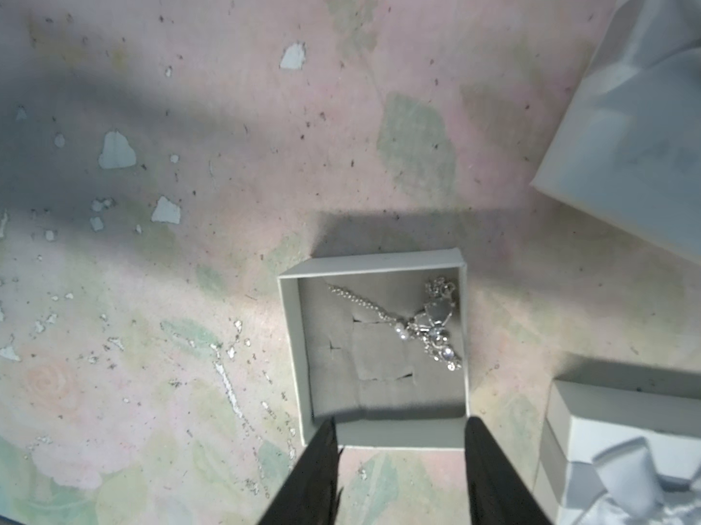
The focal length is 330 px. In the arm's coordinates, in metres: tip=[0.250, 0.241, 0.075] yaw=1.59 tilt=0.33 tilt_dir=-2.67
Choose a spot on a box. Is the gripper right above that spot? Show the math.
Box: at (368, 379)
Going straight down, the gripper lands at: (414, 341)
Error right in the image ≈ -0.021 m
Error up in the image ≈ -0.021 m
Image right, in the arm's axes = (cos(yaw), sin(yaw)) = (cos(1.59), sin(1.59)) = (-0.019, 1.000)
Image up, in the arm's axes = (-sin(yaw), cos(yaw)) = (-1.000, -0.019)
Move = error right × image right + error up × image up = -0.021 × (-0.019, 1.000) + (-0.021) × (-1.000, -0.019) = (0.021, -0.021) m
Goal = tip + move = (0.250, 0.241) + (0.021, -0.021) = (0.271, 0.220) m
Length of the move = √(0.021² + (-0.021)²) = 0.030 m
Lined up (within 0.02 m)? 0.030 ≥ 0.02, so no
